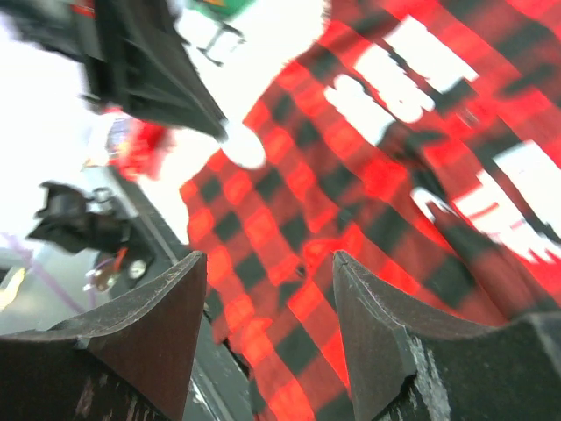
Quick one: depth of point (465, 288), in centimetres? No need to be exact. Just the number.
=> 28
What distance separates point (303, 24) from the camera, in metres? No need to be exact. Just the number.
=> 0.49
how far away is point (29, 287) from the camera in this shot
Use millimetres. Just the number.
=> 749
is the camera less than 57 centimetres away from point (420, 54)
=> yes
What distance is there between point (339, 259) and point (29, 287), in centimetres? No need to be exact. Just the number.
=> 86
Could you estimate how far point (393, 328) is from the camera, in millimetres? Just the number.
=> 69
